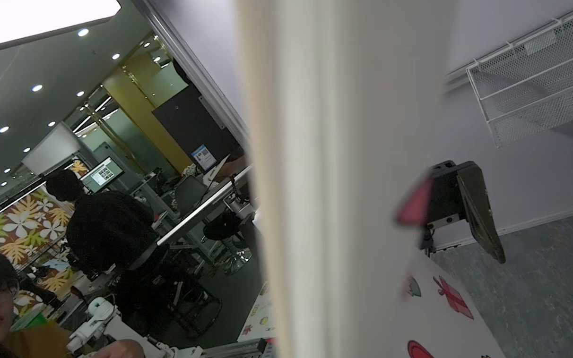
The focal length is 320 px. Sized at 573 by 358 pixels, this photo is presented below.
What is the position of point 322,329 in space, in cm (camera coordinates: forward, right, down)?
(5.6, 0.7, 2.4)

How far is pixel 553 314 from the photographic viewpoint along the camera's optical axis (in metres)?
0.533

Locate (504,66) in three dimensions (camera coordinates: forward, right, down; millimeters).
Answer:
(551, 425, -203)

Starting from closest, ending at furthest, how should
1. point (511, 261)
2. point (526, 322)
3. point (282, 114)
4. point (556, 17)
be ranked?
point (282, 114) → point (556, 17) → point (526, 322) → point (511, 261)

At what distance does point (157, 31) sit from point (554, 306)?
1.010 metres

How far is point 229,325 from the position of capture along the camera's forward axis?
104.88 inches

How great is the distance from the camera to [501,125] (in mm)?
495

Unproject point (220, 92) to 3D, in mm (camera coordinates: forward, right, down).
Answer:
(860, -168, -217)

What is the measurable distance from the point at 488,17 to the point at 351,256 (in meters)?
0.680

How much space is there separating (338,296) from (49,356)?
1227 millimetres

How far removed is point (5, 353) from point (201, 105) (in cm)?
78.0

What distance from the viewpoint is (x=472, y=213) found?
23.8cm

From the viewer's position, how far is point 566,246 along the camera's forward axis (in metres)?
0.595

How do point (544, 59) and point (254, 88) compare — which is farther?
point (544, 59)

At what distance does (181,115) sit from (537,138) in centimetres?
92.2

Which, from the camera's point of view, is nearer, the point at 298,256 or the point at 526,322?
the point at 298,256

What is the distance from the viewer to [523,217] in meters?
0.693

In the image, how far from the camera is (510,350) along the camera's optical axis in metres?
0.545

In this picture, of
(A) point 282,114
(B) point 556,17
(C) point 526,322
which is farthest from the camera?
(C) point 526,322

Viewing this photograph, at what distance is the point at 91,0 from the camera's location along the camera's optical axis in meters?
0.647

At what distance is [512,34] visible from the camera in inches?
21.18

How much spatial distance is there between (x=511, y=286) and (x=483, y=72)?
418mm

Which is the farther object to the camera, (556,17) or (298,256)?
(556,17)
